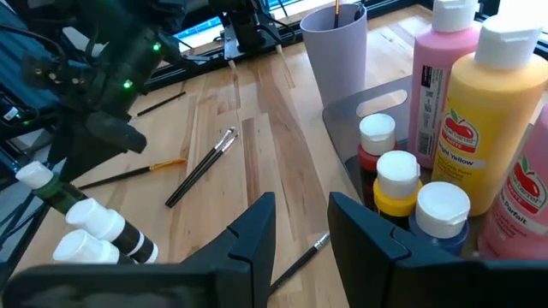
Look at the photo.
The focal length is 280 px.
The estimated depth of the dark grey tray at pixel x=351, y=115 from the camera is 0.295 m.
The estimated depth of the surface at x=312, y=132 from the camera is 0.386 m.
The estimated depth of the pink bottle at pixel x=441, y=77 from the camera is 0.215 m.
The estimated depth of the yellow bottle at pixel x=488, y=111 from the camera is 0.168 m.
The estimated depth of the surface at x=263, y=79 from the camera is 0.528 m.
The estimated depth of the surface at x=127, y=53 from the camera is 0.316 m.
